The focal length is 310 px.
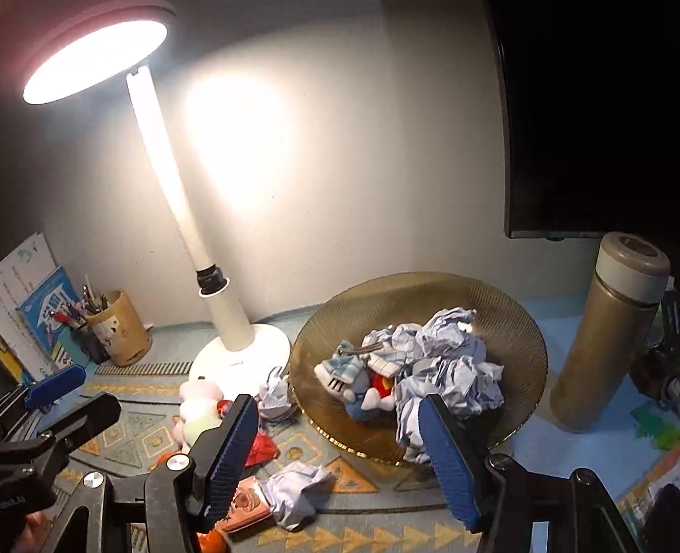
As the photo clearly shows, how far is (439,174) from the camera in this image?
362 millimetres

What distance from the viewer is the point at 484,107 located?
1.014ft

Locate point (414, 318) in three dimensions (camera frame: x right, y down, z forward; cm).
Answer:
(10.2, 5.7, 41.6)

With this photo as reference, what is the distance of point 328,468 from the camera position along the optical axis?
0.884 ft

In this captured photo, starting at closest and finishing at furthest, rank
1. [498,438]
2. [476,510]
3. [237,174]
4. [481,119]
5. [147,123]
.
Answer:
[476,510], [498,438], [147,123], [481,119], [237,174]

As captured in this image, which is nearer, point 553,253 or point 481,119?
point 481,119

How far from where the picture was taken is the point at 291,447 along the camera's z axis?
0.978 feet

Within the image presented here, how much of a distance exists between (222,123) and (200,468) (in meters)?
0.392

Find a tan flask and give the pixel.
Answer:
(605, 335)

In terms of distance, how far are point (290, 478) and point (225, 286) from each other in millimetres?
255

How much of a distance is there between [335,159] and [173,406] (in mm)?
401

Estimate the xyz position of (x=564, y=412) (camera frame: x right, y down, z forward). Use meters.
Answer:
(0.236, 0.131, 0.238)

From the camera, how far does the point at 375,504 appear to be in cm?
22.7

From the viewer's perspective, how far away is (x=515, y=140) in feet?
0.760

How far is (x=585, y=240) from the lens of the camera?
0.368m

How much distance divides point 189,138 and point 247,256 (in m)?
0.194

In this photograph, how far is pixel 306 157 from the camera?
0.368 meters

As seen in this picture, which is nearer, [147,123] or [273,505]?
[273,505]
